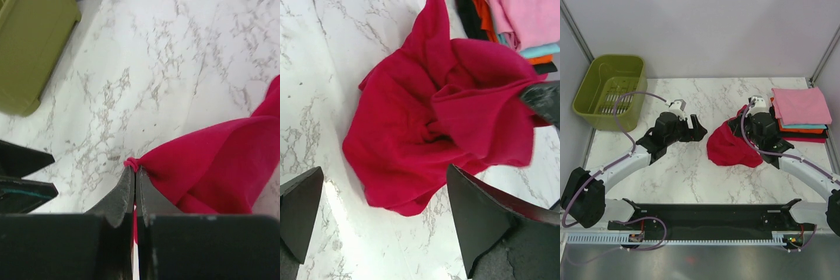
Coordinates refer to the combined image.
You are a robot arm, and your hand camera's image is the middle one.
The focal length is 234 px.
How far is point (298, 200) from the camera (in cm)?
10.8
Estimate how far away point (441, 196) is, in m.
0.369
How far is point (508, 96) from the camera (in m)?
0.179
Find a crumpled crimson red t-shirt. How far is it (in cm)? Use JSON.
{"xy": [431, 130], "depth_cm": 24.7}
